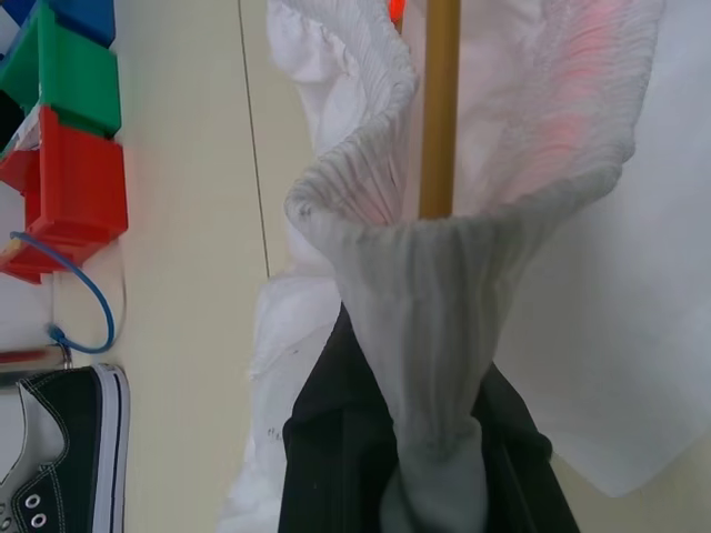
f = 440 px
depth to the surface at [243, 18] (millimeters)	344
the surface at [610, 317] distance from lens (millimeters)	163
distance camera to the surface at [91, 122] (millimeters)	455
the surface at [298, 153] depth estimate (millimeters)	288
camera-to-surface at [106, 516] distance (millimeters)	372
